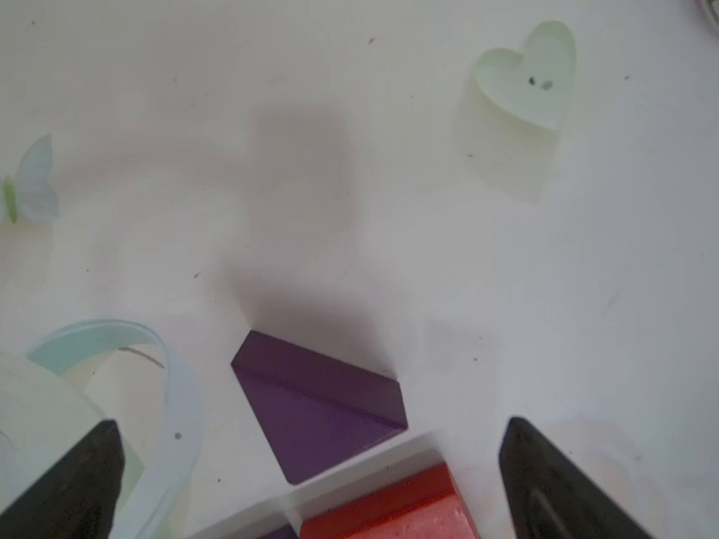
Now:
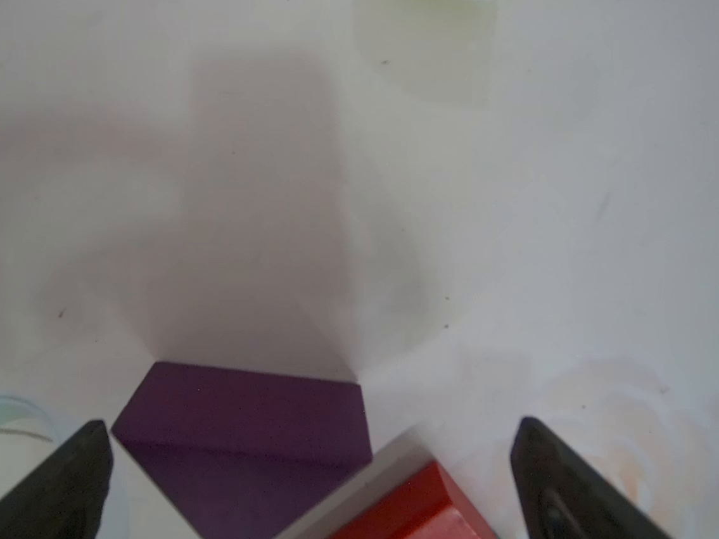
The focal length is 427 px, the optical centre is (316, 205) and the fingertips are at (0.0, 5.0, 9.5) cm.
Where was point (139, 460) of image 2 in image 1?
[242, 385]
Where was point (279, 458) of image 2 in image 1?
[346, 412]
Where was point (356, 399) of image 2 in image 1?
[397, 390]
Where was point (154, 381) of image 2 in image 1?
[252, 341]
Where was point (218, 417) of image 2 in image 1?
[301, 376]
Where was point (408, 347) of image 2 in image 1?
[442, 367]
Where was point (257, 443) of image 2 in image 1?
[330, 398]
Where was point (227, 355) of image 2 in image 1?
[303, 338]
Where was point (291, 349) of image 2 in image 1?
[352, 345]
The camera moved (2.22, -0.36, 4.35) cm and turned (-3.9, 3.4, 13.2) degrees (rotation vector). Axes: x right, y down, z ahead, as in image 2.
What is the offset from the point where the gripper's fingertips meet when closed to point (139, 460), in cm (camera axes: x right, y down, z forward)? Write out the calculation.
Match in image 1: (242, 385)
Lens distortion: small
With the camera's turn undone = (242, 385) rotated by (3.9, -3.4, -13.2) degrees = (257, 368)
Parallax in x = 257 − 139 = 118 px
Pixels from centre = 257 − 316 = -59 px
Depth = (focal length × move right − pixels from centre × move ahead) ÷ parallax = (427 × 2.22 − (-59) × 4.35) ÷ 118 = (947.94 − (-256.65)) ÷ 118 = 1204.59 ÷ 118 = 10.2 cm
Right of the camera ≈ -4.2 cm
Down from the camera ≈ 5.7 cm
Offset = (right, down, depth) − fingertips = (-4.2, 5.7, 10.2) − (0.0, 5.0, 9.5) = (-4.2, 0.7, 0.7) cm
Would the fingertips close on that exact spot? maybe
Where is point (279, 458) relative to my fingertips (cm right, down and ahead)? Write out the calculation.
Match in image 1: (346, 412)
Lens distortion: small
With the camera's turn undone = (346, 412) rotated by (3.9, -3.4, -13.2) degrees = (362, 368)
Parallax in y = 368 − 458 = -90 px
Pixels from centre = 368 − 205 = 163 px
Depth = (focal length × move down − pixels from centre × move ahead) ÷ parallax = (427 × (-0.36) − 163 × 4.35) ÷ (-90) = (-153.72 − 709.05) ÷ (-90) = -862.77 ÷ (-90) = 9.6 cm
Right of the camera ≈ -0.8 cm
Down from the camera ≈ 5.3 cm
Offset = (right, down, depth) − fingertips = (-0.8, 5.3, 9.6) − (0.0, 5.0, 9.5) = (-0.8, 0.3, 0.1) cm
Would the fingertips close on that exact spot? yes
